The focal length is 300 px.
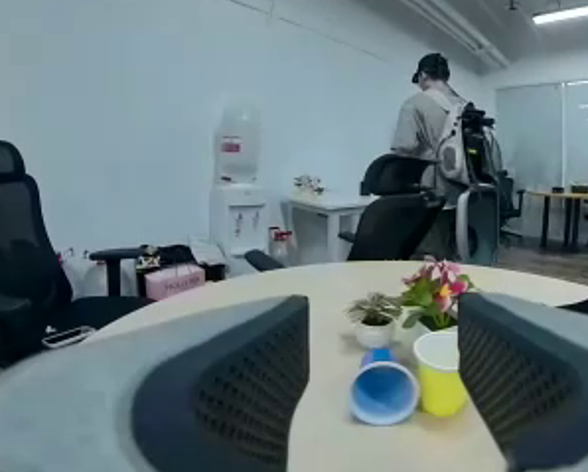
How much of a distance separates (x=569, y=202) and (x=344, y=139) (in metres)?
3.07

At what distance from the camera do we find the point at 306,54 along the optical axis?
2.15 meters

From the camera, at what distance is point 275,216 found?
2.34m

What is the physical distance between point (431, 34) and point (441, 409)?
4122 millimetres

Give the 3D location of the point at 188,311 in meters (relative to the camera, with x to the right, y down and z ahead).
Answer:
(-0.197, 0.142, 0.586)

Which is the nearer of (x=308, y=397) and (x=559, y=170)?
(x=308, y=397)

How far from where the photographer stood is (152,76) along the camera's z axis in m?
1.66

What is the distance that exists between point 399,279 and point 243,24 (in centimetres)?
205.6

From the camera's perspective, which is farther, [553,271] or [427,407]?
[553,271]

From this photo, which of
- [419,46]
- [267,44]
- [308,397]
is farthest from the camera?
[419,46]

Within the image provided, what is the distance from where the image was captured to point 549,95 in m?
2.84

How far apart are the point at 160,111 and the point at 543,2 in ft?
16.04

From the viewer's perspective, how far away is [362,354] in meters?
0.44

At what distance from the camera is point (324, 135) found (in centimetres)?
241.5

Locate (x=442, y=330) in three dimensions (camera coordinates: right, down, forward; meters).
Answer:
(0.179, 0.130, 0.354)

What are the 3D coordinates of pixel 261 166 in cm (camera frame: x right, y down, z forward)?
(-24.7, -49.0, 217.9)

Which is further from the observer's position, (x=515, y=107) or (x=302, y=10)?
(x=515, y=107)

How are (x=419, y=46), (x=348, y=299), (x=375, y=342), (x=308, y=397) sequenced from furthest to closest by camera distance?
(x=419, y=46) → (x=348, y=299) → (x=375, y=342) → (x=308, y=397)

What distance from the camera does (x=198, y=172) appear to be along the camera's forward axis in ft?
6.44

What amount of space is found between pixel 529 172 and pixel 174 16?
4597 millimetres

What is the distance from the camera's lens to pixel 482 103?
12.364 feet

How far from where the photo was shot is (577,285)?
51.0cm

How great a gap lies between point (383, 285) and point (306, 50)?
2.17 m
